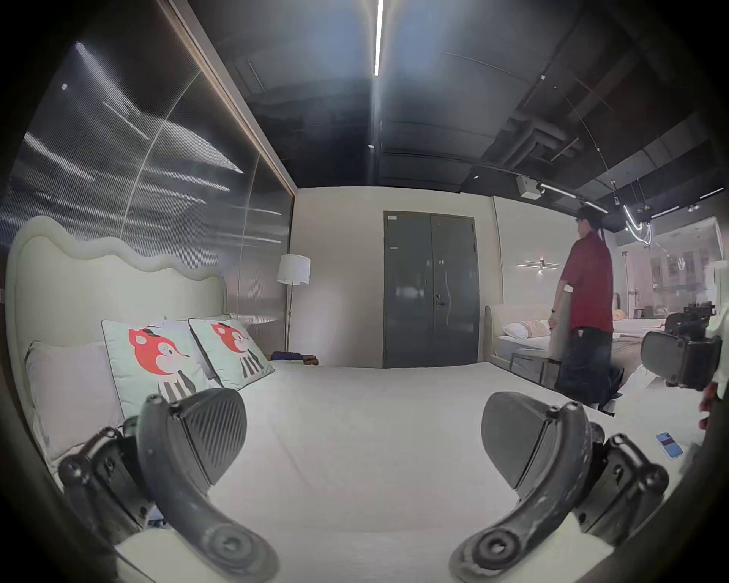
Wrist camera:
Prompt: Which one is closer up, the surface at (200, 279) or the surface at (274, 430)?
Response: surface at (274, 430)

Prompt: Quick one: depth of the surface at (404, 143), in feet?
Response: 6.9

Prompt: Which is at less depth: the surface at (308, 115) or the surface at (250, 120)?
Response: surface at (250, 120)

